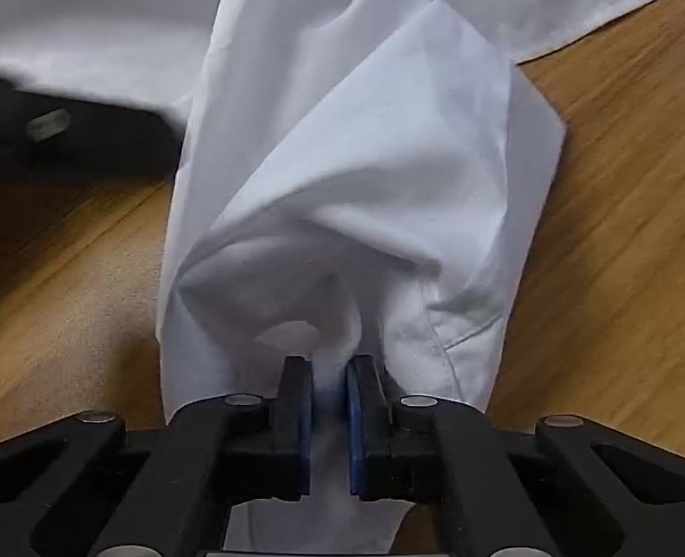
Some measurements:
Estimate how far point (577, 396) lies from point (519, 395) in the physical scene.

It comes to 1.5 cm.

Is point (626, 164) nearer the camera than point (217, 317), or is it the reverse?

Point (217, 317), by the look of it.

how far away is point (577, 396) from the camera in this shot

Close to 16.4 cm.

Which is the more distant of point (114, 30) and point (519, 395)?

Point (114, 30), it's more distant.

Estimate how far from the lens point (548, 290) is.

It's about 17.9 cm away.

Distance of point (124, 390) from camera < 29 cm? Yes or no?

Yes

